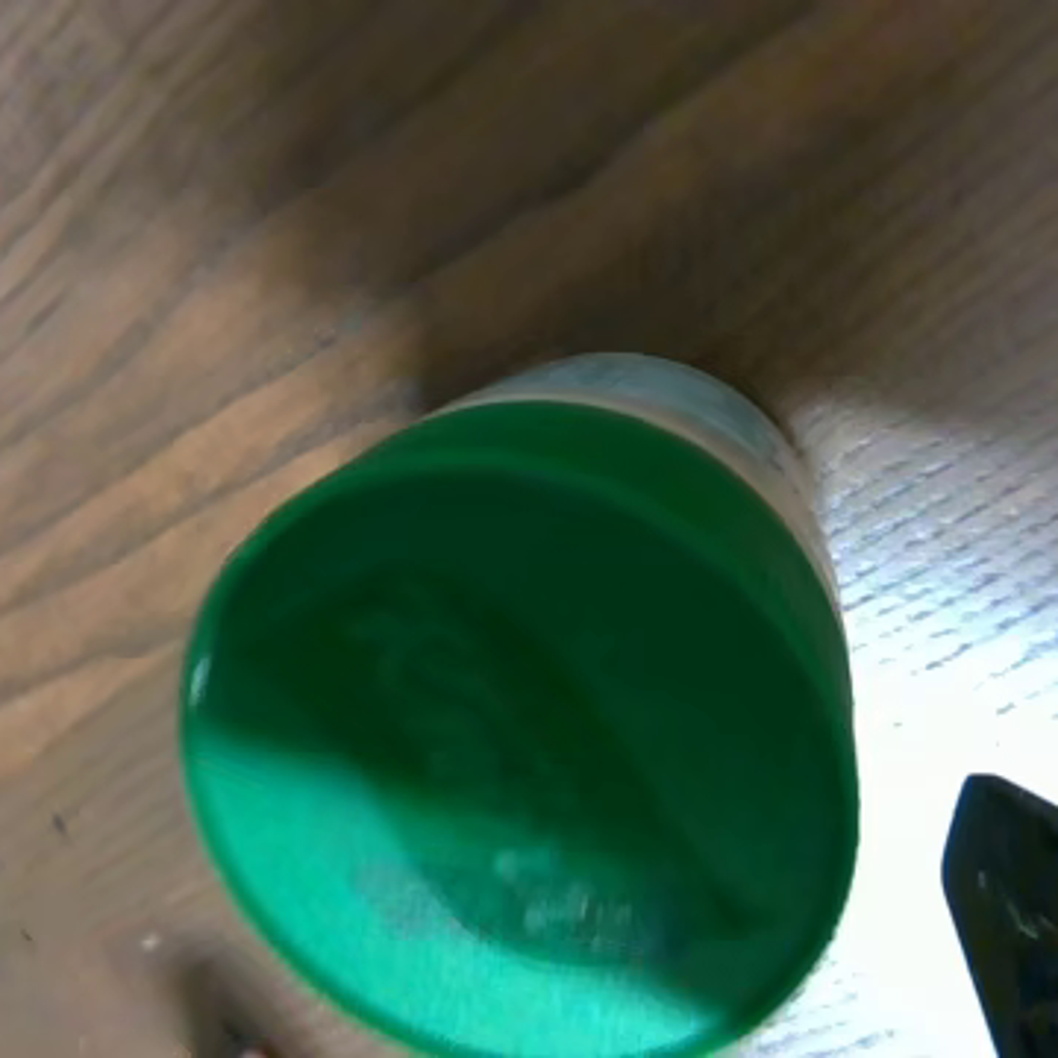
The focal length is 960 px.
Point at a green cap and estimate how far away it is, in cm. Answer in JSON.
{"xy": [518, 724], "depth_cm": 8.7}
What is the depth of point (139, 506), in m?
0.20
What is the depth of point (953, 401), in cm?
14.4
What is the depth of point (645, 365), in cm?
14.6
